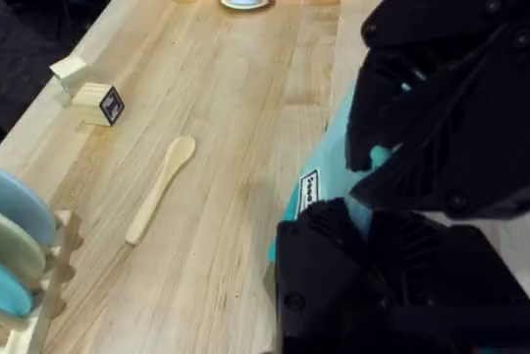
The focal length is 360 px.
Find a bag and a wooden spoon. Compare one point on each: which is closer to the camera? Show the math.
Bag: at (328, 156), depth ≈ 19.1 cm
Wooden spoon: at (161, 187), depth ≈ 30.6 cm
Comparison: 19.1 < 30.6
Answer: bag
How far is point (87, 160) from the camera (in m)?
0.333
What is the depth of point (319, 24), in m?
0.434
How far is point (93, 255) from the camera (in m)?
0.278
